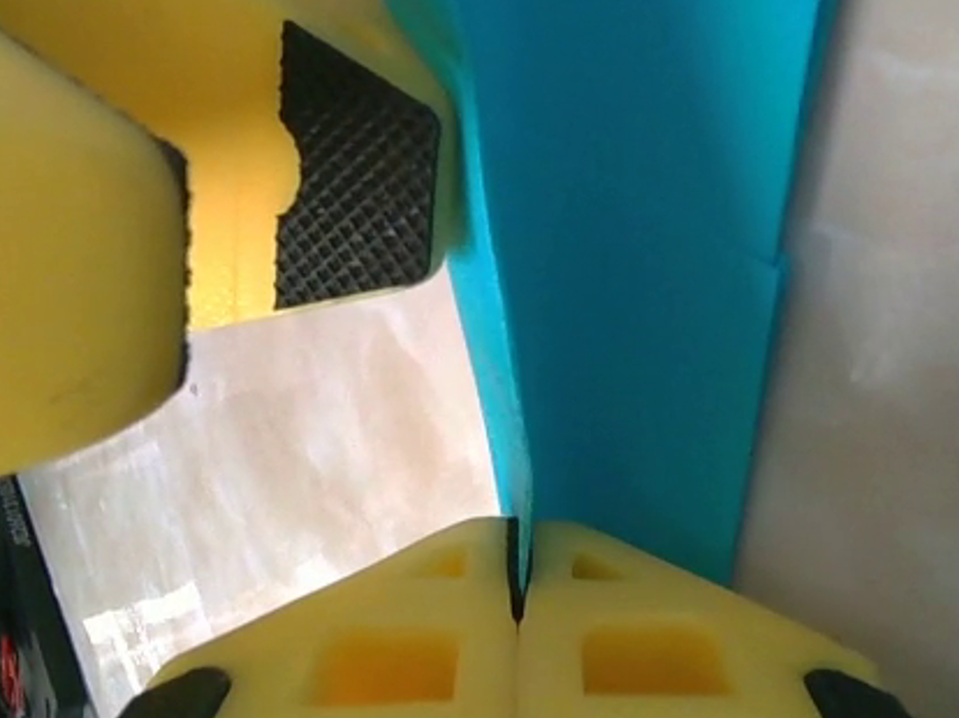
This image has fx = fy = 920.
Horizontally speaking, is the paper at (654, 77) right of the tool tip?

Yes.

Quick one: in the hand's frame, is the paper at (654, 77) up or down from the tool line, and how far?

Up 5.0 centimetres.

Along the approach direction, how far is the paper at (654, 77) past the fingertips?

0.6 centimetres.

